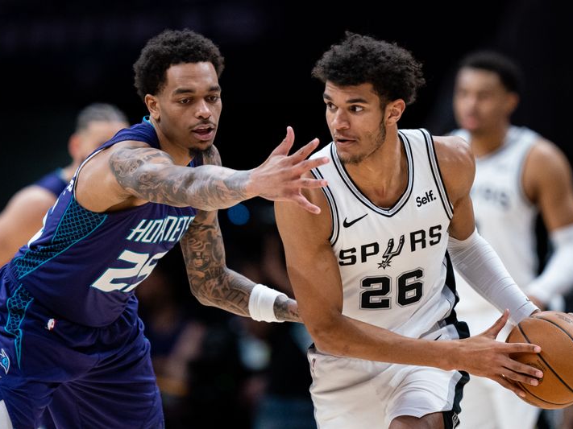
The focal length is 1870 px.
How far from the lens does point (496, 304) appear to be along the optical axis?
8463 mm

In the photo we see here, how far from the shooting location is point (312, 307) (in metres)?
7.55

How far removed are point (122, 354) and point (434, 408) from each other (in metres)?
1.52

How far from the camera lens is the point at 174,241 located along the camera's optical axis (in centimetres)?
831

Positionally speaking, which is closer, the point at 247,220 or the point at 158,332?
the point at 158,332

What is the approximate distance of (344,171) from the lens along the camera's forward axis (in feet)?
26.0

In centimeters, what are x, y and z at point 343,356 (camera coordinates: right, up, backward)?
(25, -62, -815)

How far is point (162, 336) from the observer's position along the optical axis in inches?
633

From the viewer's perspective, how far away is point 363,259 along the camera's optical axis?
25.9 feet

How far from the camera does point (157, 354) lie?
630 inches

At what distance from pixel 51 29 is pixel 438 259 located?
1418 centimetres

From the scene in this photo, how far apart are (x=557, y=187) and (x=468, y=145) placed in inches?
151

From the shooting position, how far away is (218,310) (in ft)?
61.0

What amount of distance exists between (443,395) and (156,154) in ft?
5.20

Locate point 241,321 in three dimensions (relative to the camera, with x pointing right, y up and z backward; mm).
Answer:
(-434, -1030, -17925)

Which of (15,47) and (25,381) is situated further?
(15,47)

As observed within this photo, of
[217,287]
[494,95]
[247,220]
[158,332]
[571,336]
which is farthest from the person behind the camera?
[247,220]

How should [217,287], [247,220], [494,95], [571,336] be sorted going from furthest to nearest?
[247,220] → [494,95] → [217,287] → [571,336]

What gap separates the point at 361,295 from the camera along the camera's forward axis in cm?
808

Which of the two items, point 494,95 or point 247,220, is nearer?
point 494,95

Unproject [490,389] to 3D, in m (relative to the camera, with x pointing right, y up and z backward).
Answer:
(1.18, -1.01, -10.78)

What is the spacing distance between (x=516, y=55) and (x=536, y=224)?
11.1 feet

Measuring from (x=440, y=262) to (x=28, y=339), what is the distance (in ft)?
6.12
